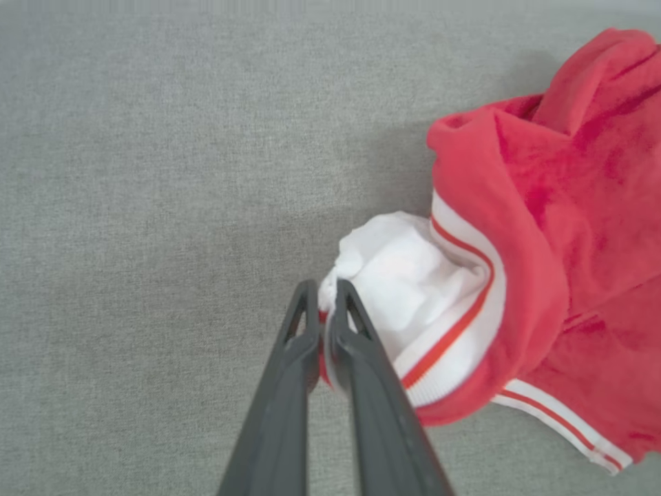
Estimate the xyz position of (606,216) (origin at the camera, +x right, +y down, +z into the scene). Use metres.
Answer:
(0.148, -0.017, 0.177)

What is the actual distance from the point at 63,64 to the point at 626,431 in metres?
0.421

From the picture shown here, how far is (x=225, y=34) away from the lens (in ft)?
0.765

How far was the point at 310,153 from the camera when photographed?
21.2cm

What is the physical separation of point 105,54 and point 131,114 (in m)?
0.056

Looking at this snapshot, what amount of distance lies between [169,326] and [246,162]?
10.5 centimetres

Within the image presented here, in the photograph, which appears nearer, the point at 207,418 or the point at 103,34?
the point at 207,418

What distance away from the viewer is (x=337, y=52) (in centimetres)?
23.6

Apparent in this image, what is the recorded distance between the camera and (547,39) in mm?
262

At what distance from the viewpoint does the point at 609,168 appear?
181mm

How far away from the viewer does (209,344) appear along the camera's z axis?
0.182 metres

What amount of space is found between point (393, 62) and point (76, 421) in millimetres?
294

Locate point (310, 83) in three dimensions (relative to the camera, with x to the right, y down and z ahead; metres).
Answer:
(-0.014, -0.113, 0.226)

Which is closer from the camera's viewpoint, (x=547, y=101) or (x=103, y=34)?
(x=547, y=101)

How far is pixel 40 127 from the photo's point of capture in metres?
0.207

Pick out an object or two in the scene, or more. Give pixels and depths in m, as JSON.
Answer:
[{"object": "garment", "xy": [578, 228], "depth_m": 0.177}]

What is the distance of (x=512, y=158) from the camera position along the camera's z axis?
0.556 ft
